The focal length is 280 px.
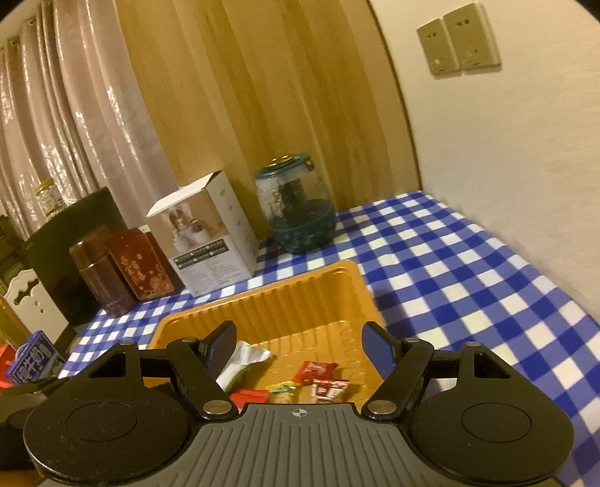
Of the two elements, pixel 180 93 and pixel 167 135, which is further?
pixel 167 135

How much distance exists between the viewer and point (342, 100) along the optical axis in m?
0.489

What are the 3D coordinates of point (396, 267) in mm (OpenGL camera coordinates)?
(138, -12, -386)

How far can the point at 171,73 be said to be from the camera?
0.428 m

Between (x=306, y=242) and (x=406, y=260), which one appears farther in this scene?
(x=306, y=242)

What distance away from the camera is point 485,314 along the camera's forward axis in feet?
0.845

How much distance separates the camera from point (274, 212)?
0.467 meters

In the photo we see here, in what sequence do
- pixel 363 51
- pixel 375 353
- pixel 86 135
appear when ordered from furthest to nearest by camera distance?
pixel 86 135, pixel 363 51, pixel 375 353

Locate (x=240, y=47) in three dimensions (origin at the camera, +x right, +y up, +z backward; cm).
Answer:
(-11.6, 41.0, -42.0)

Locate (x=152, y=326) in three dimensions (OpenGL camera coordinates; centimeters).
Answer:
(-27.9, -12.7, -46.9)

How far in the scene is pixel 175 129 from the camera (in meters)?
0.485

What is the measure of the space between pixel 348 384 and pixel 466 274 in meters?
0.208

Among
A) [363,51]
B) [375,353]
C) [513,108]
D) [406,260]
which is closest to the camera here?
[375,353]

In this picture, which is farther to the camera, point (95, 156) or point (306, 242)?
point (95, 156)

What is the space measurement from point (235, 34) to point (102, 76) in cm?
123.9

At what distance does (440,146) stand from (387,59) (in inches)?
8.57

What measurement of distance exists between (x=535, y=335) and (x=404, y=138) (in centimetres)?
47.1

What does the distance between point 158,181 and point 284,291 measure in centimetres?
133.5

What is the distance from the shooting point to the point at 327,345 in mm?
309

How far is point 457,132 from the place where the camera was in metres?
0.364

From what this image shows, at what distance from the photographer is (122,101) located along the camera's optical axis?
108.5 centimetres

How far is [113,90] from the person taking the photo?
103.7 centimetres

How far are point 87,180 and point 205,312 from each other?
57.92 inches
